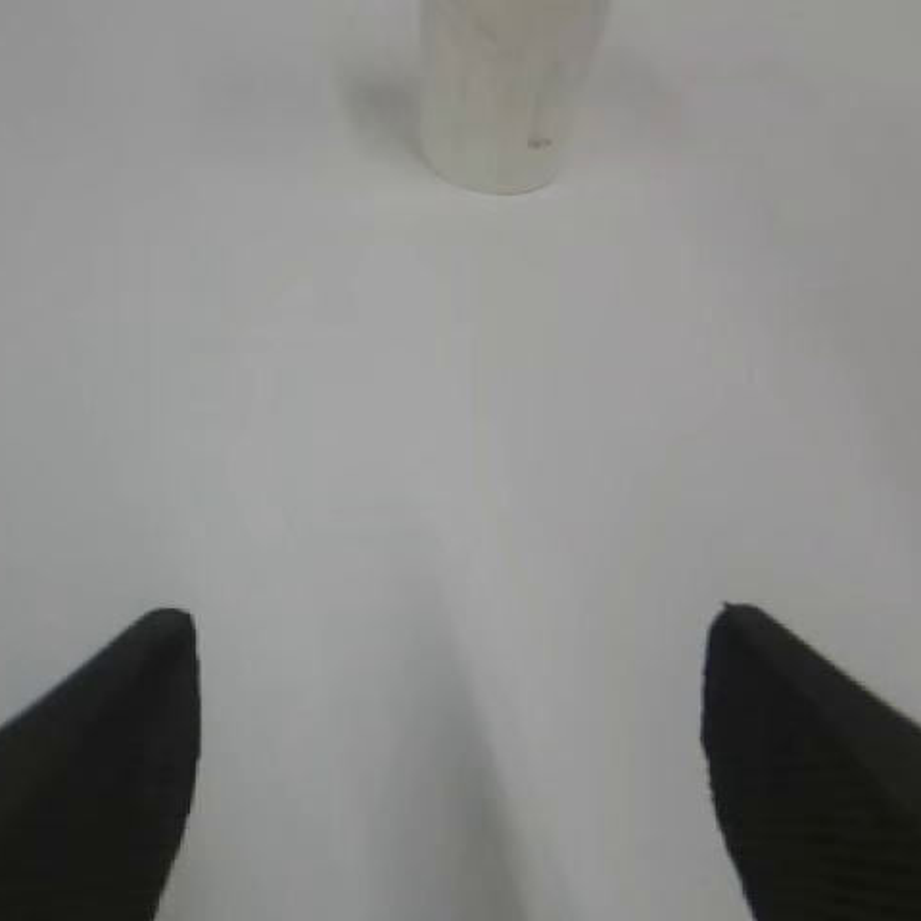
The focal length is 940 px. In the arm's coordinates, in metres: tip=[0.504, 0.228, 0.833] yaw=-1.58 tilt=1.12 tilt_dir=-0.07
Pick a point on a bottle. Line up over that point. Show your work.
Bottle: at (505, 62)
Spot straight below the gripper: (393, 887)
Error right in the image ≈ 0.020 m
Error up in the image ≈ 0.227 m
Image right, in the arm's axes = (cos(yaw), sin(yaw)) = (cos(-1.58), sin(-1.58)) = (-0.009, -1.000)
Image up, in the arm's axes = (-sin(yaw), cos(yaw)) = (1.000, -0.009)
Move = error right × image right + error up × image up = 0.020 × (-0.009, -1.000) + 0.227 × (1.000, -0.009) = (0.227, -0.022) m
Target = tip + move = (0.504, 0.228) + (0.227, -0.022) = (0.731, 0.206) m
Length of the move = √(0.227² + (-0.022)²) = 0.228 m
Already lined up (within 0.02 m)? 0.228 ≥ 0.02, so no
